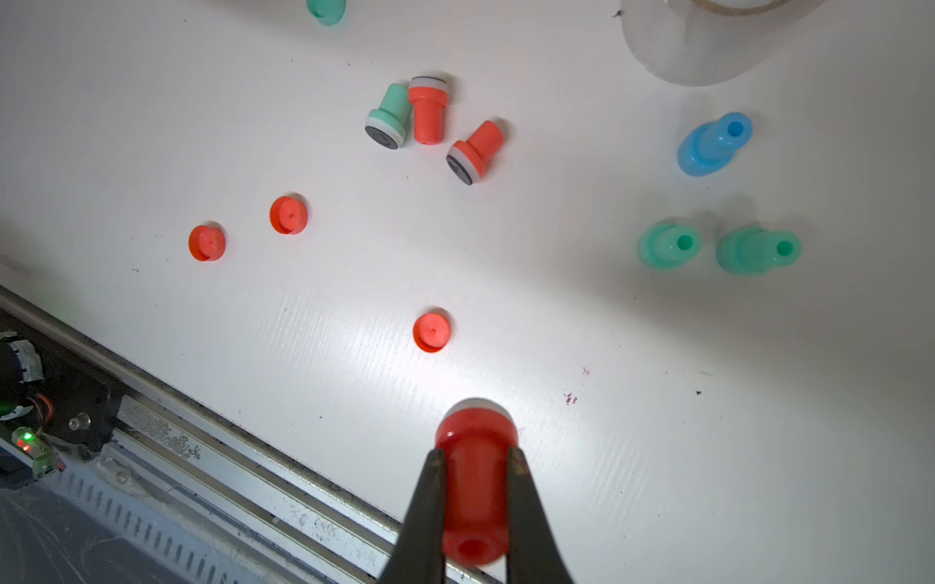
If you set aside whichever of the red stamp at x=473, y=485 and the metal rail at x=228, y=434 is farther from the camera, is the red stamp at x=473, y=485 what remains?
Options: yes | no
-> yes
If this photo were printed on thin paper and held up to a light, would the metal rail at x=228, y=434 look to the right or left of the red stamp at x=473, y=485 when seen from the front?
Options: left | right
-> left
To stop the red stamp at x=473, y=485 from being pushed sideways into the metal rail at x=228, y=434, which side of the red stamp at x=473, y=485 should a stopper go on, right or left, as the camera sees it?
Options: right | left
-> left
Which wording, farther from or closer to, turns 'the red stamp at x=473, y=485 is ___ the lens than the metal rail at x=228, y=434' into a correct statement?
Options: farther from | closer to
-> closer to
